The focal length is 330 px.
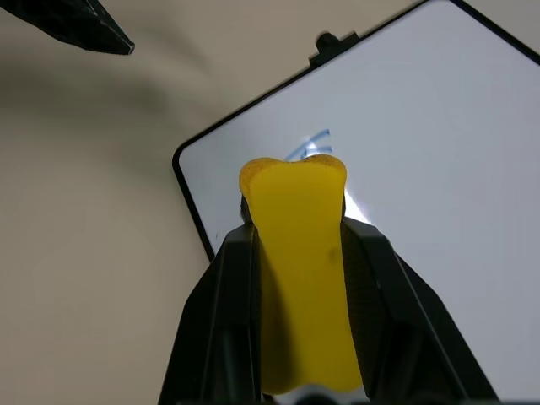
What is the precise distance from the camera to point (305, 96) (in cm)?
19.4

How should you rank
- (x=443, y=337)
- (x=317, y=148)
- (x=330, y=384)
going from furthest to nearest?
(x=317, y=148) → (x=330, y=384) → (x=443, y=337)

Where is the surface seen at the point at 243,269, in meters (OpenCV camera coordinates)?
(-0.005, 0.015, 0.073)

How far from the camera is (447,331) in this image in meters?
0.061

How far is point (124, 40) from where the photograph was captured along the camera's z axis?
13.6cm

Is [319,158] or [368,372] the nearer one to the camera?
[368,372]

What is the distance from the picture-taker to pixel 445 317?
0.205ft

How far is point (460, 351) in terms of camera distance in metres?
0.058

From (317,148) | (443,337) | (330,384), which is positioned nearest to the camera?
(443,337)

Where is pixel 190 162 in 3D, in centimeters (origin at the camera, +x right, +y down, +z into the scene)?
(-4.5, -2.4, 19.9)

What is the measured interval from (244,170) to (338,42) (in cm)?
13.9

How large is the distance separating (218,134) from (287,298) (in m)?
0.133

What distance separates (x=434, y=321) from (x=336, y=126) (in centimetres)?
13.7

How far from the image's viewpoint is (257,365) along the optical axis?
2.60 inches

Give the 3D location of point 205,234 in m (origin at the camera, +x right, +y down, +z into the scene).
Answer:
(-0.033, 0.017, 0.182)

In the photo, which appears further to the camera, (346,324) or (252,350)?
(346,324)

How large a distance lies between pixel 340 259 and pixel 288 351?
2.9 centimetres

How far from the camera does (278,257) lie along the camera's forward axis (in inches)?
3.64

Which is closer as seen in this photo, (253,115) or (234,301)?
(234,301)

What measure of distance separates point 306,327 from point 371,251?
3.0 cm

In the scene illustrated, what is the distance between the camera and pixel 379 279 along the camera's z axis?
0.068m

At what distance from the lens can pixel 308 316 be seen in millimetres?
90
